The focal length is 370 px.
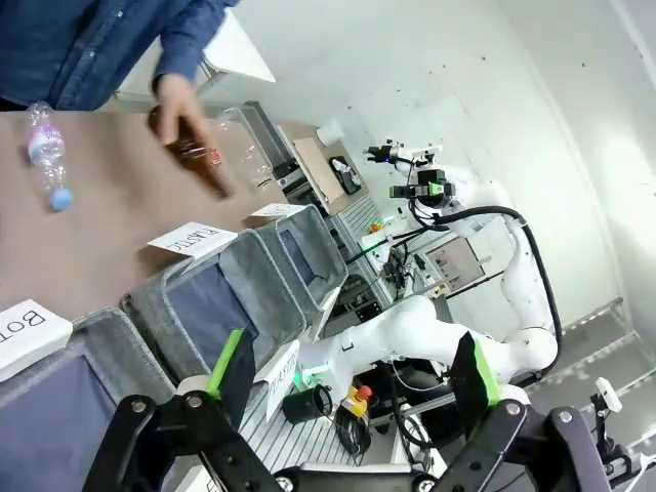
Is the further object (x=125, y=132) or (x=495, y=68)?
(x=495, y=68)

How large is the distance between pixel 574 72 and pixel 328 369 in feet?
9.432

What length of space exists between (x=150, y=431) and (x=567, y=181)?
3.500 metres

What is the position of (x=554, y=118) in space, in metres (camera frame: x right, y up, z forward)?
(1.906, 1.281, 2.666)

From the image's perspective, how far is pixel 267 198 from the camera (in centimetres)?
107.5

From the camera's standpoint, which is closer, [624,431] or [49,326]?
[49,326]

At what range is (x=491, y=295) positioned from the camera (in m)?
3.302

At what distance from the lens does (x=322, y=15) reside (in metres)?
2.591

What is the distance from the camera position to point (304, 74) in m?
3.196

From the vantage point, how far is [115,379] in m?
0.401

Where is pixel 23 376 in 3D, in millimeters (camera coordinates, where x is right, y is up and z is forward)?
(-353, -126, 297)

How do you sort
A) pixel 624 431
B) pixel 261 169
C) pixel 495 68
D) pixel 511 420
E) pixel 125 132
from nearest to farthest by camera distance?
pixel 511 420 < pixel 125 132 < pixel 261 169 < pixel 624 431 < pixel 495 68

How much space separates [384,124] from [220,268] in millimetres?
2843

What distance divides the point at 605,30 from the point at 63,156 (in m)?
2.876

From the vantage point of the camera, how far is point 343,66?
307.4 centimetres

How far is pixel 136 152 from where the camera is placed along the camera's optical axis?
0.671m

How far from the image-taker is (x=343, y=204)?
232.1cm

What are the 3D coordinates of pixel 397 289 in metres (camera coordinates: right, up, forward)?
(0.395, -0.155, 2.338)

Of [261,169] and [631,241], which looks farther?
[631,241]

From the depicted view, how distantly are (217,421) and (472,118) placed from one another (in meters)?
3.345

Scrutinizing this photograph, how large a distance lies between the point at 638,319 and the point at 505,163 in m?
1.889

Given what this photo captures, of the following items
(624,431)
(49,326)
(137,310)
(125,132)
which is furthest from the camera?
(624,431)

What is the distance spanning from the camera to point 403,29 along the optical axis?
2813 millimetres
